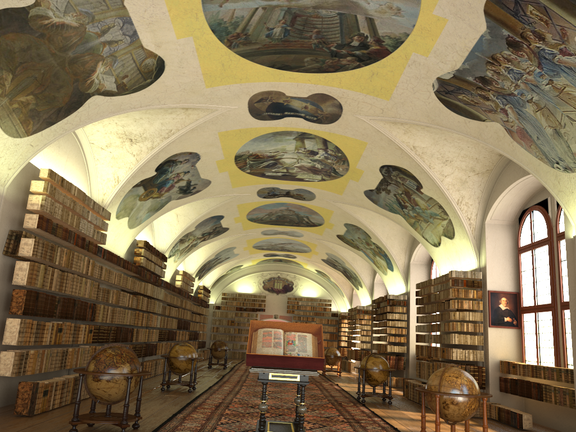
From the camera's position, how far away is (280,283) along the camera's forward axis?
39.3m

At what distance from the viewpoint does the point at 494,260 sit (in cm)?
1398

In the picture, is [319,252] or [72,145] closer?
[72,145]

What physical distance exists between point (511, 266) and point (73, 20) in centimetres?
1221

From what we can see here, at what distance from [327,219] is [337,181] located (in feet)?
17.9

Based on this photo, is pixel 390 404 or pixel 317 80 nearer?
pixel 317 80

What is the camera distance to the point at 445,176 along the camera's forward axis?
45.3 ft

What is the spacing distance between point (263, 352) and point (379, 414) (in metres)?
5.75

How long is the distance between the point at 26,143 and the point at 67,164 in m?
2.98

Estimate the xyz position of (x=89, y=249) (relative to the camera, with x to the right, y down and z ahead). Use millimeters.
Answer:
(-5024, 594, 12600)

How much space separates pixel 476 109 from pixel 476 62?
1.39 meters

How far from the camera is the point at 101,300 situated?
44.8 ft

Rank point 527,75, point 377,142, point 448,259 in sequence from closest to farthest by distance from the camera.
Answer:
point 527,75 < point 377,142 < point 448,259

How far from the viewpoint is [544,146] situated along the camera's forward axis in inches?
377

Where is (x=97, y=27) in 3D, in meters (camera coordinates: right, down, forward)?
(-3.20, -3.33, 8.39)

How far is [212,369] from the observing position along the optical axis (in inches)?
971

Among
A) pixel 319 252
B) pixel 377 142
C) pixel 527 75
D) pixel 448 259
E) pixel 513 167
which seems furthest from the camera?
pixel 319 252

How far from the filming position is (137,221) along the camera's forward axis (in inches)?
663

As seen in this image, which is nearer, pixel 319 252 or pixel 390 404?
pixel 390 404

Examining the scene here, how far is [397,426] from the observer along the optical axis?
10.8 metres

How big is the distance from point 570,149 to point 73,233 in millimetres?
10486

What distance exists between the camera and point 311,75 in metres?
11.2

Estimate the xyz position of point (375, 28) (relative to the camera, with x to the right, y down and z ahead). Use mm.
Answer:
(1618, -3655, 9226)
